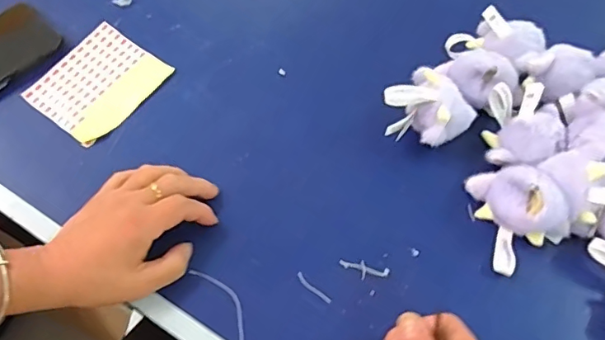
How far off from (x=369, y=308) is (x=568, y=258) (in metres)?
0.164

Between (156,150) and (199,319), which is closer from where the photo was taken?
(199,319)

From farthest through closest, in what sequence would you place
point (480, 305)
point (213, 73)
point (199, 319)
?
point (213, 73) > point (480, 305) > point (199, 319)

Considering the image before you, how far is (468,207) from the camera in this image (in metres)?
0.471

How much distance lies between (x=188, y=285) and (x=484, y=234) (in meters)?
0.252

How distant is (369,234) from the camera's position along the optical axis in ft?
1.467

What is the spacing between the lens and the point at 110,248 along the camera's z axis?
1.168ft

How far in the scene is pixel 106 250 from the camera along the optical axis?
355mm

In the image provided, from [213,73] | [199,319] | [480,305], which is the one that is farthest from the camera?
[213,73]

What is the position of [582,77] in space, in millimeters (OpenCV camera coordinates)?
(232, -76, 501)

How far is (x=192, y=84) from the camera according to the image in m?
0.495

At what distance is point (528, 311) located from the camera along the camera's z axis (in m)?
0.433

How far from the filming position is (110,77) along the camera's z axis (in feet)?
1.615

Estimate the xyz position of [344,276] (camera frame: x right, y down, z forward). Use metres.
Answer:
(0.031, 0.089, 0.426)

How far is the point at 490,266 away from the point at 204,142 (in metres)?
0.266

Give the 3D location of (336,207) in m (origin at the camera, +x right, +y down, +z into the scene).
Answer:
(0.026, 0.034, 0.454)

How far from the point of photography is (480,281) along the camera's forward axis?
0.440 meters

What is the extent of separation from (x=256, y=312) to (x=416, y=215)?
0.163m

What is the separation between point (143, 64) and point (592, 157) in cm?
40.1

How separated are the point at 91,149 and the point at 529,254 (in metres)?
0.390

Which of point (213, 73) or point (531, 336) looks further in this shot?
point (213, 73)

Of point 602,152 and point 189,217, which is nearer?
point 189,217

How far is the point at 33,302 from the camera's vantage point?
0.338 m
